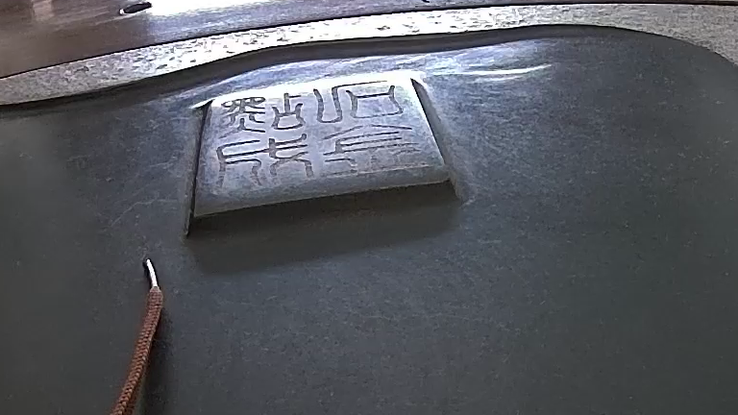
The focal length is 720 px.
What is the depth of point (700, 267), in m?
0.206
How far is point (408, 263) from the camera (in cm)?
20.7
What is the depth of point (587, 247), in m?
0.214
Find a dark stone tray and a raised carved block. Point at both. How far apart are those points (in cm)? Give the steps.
Dark stone tray: pixel (569, 320), depth ≈ 19.0 cm
Raised carved block: pixel (319, 148), depth ≈ 25.3 cm
Difference in the image plane ≈ 10.0 cm
Depth difference = 25.3 - 19.0 = 6.3 cm
Distance = √(difference in the image plane² + depth difference²) = √(10.0² + 6.3²) = 11.8 cm
